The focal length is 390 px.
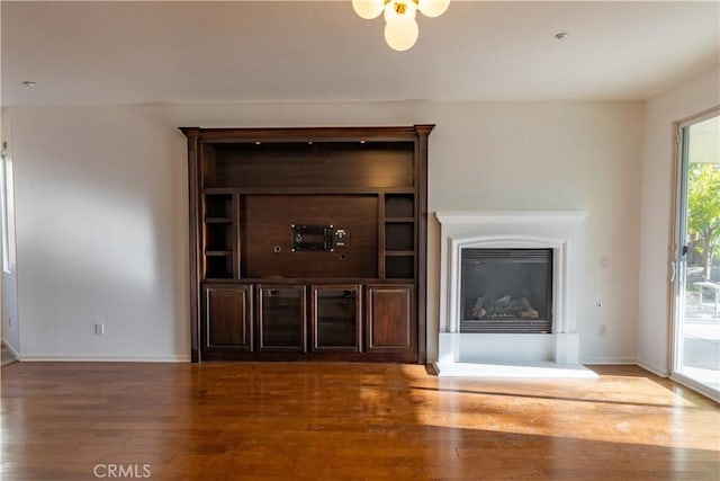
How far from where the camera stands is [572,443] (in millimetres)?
2479

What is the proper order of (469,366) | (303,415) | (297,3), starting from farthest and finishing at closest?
(469,366) > (303,415) > (297,3)

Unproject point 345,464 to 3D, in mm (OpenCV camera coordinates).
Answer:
(-80, 1279, 2250)

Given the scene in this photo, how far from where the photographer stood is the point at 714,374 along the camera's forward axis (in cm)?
319

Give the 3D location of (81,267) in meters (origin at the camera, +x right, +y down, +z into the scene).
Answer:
(-2.91, 0.28, 4.11)

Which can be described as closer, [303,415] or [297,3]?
[297,3]

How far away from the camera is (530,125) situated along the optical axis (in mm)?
3977

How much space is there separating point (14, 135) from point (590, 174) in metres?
5.90

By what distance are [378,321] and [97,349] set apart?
297cm

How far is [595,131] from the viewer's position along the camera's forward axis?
3.95 m

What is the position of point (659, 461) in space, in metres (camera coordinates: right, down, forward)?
(1.75, 1.29, 2.30)

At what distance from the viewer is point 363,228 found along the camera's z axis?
164 inches

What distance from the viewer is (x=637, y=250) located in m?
3.97

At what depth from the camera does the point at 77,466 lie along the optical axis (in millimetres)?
2266

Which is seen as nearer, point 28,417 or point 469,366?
point 28,417

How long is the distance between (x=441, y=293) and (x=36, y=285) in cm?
421

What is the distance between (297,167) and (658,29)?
3.13 meters

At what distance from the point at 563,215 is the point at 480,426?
223 centimetres

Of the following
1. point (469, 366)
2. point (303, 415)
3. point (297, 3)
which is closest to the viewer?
point (297, 3)

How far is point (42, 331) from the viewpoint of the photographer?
13.6 ft

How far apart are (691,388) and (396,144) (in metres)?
3.40

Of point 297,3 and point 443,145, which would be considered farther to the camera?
point 443,145

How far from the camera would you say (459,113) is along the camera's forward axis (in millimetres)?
3990
